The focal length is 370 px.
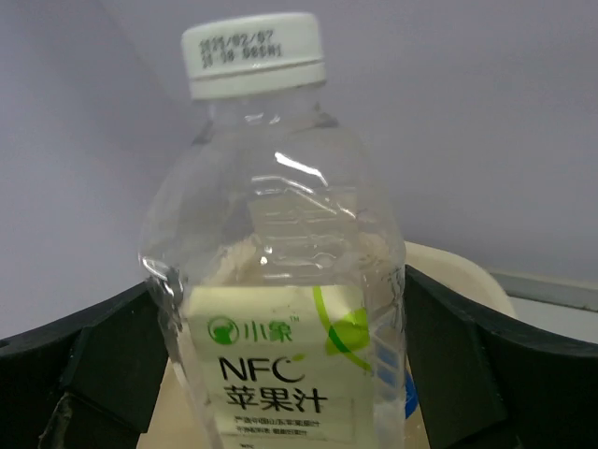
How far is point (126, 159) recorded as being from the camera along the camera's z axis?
49.8 centimetres

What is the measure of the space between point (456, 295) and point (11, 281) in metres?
0.478

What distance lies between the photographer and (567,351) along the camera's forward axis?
0.205 feet

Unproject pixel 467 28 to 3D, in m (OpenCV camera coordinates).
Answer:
(0.129, -0.154, 0.282)

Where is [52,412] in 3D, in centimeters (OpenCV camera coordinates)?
(-4.9, 3.7, 7.2)

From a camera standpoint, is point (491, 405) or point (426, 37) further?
point (426, 37)

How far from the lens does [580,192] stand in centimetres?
33.9

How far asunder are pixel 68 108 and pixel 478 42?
443 millimetres

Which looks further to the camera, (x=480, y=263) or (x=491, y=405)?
(x=480, y=263)

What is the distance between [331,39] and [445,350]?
0.321 metres

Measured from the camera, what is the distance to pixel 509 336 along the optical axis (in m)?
0.076

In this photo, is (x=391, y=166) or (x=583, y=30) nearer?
(x=583, y=30)

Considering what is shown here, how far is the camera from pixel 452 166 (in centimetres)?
38.7

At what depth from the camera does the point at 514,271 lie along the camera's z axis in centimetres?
46.0

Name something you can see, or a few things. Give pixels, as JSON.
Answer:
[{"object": "white-capped bottle", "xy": [281, 310]}]

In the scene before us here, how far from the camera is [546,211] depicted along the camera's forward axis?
1.225 ft

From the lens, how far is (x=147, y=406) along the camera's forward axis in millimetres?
115

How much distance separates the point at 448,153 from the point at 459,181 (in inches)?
1.48
